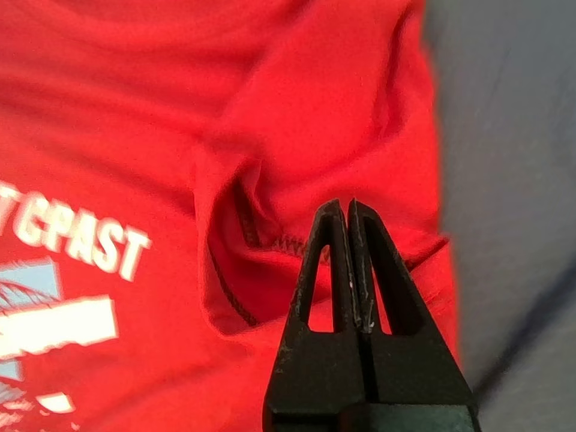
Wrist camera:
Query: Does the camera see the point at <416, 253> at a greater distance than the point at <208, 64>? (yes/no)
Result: no
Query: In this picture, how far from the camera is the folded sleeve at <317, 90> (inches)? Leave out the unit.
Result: 6.0
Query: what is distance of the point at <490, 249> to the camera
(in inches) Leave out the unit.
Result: 6.9
